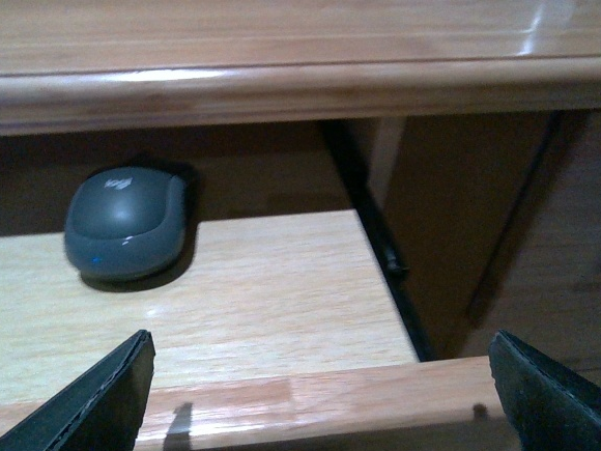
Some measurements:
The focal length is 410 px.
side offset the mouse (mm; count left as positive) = 75
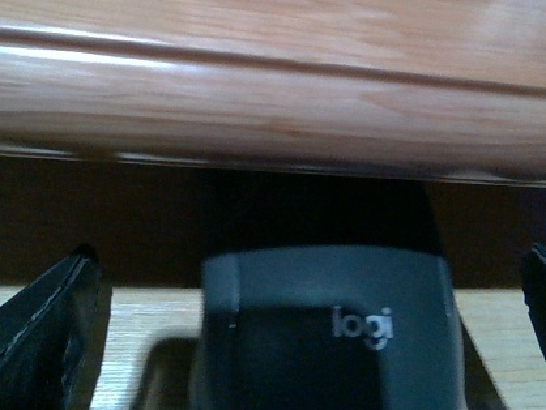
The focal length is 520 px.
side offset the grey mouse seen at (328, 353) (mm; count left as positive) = -4
